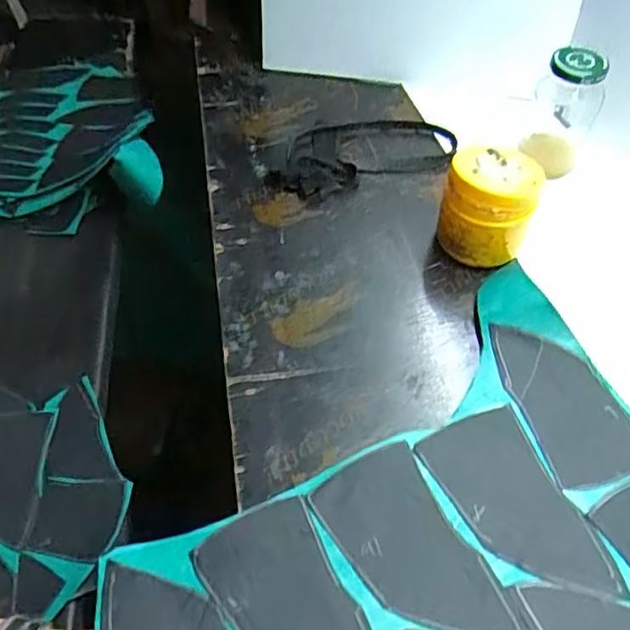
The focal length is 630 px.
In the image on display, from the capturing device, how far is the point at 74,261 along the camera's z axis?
3.385 feet

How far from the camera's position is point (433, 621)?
45.0cm

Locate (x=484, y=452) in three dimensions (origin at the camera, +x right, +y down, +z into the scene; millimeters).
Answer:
(143, 116, 533)

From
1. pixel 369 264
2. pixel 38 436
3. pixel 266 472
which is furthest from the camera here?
pixel 38 436

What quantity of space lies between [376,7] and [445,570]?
77.5 cm

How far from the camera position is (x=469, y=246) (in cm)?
62.6

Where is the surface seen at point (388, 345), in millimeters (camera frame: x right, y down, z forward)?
(70, 29, 605)

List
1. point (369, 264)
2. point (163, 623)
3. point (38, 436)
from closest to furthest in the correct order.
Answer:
1. point (163, 623)
2. point (369, 264)
3. point (38, 436)

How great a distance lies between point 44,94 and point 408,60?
0.685 meters

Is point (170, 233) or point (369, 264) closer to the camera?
point (369, 264)

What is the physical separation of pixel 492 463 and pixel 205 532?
24.0 cm

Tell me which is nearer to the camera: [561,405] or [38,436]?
[561,405]

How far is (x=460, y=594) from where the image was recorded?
0.463 m

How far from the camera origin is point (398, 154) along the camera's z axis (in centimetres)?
74.5

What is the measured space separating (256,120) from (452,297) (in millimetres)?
340

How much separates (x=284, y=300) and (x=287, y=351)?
0.058 m

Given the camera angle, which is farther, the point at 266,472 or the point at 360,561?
the point at 266,472

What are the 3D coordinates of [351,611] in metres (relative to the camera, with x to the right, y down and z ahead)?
(0.027, 0.215, 0.459)

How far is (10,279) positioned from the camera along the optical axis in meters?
1.075

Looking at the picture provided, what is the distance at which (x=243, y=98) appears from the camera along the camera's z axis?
32.78 inches

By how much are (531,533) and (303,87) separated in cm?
61.3

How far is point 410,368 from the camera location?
59.0 cm

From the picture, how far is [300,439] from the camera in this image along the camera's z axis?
1.806 ft
